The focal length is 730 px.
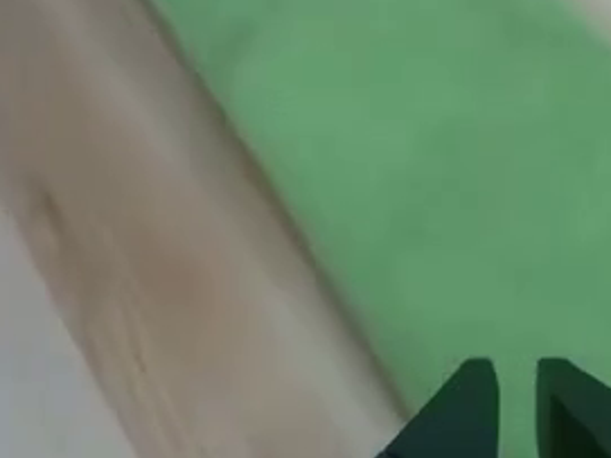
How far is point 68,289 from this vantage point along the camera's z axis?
0.19 metres

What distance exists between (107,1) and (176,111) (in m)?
0.06

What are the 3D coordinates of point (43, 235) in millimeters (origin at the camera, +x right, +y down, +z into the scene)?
(-63, 2, 198)

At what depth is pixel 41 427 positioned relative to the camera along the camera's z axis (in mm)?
166

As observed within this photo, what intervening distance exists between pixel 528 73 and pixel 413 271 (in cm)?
7.7

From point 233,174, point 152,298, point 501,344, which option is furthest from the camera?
point 233,174

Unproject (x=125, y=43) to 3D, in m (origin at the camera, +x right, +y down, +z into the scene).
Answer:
(-0.053, -0.056, 0.239)

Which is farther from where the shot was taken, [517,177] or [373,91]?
[373,91]

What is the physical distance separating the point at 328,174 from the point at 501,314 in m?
0.06

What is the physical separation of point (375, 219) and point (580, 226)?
0.172 ft

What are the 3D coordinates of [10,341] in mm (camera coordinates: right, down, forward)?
(-66, 26, 180)

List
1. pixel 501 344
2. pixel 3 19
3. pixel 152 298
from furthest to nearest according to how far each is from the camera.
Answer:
pixel 3 19
pixel 152 298
pixel 501 344

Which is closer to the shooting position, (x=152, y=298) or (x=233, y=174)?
(x=152, y=298)

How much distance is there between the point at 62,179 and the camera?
208 millimetres

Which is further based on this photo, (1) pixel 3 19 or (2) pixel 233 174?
(1) pixel 3 19

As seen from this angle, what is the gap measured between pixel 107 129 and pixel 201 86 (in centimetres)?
2.9

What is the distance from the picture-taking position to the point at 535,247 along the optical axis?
6.88 inches

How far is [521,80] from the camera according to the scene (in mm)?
209

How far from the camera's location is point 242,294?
0.18 meters

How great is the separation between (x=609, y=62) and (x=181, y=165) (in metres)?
0.13

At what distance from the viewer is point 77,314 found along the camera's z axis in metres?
0.18

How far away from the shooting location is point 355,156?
200 millimetres

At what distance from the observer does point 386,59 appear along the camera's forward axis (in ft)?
0.72
